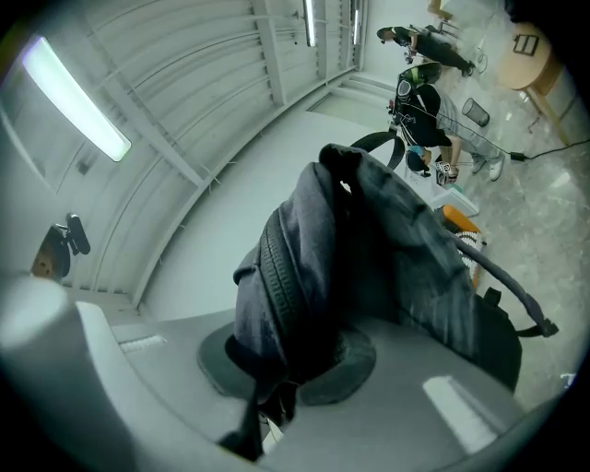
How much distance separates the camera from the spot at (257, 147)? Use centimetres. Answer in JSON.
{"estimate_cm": 195}

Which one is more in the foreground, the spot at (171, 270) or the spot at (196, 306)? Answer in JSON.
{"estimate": "spot at (196, 306)"}

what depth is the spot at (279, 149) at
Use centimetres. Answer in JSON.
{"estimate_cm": 186}

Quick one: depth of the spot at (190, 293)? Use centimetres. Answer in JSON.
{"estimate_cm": 138}

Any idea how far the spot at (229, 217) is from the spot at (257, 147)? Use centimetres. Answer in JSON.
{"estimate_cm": 121}

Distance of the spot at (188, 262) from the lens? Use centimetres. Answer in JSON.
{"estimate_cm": 152}

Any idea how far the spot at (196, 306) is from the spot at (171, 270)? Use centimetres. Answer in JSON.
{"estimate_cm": 69}

